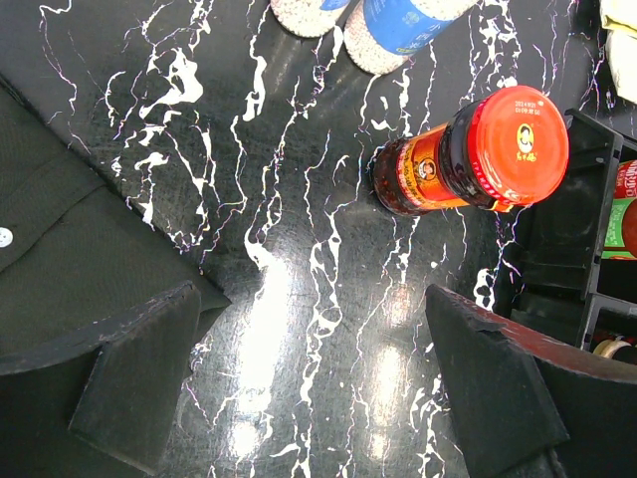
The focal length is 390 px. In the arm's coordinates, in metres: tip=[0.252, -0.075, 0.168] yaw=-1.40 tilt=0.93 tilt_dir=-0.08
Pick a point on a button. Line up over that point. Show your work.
Button: pixel (5, 234)
Where the gripper would land: (251, 270)
Offset right in the image: about -0.147 m
Offset up in the image: about 0.022 m
Image right, in the arm's axes = (cos(yaw), sin(yaw)) = (cos(-1.40), sin(-1.40)) = (0.170, -0.985)
Image up, in the arm's axes = (-sin(yaw), cos(yaw)) = (0.985, 0.170)
Move = offset right * image right + offset up * image up = -0.147 * (0.170, -0.985) + 0.022 * (0.985, 0.170) = (-0.003, 0.149) m
Target = tip + move = (0.252, -0.075) + (-0.003, 0.149) = (0.249, 0.074) m
Length of the move = sqrt((-0.003)^2 + 0.149^2) = 0.149 m
Lined up before moving (within 0.02 m)? 0.149 >= 0.02, so no
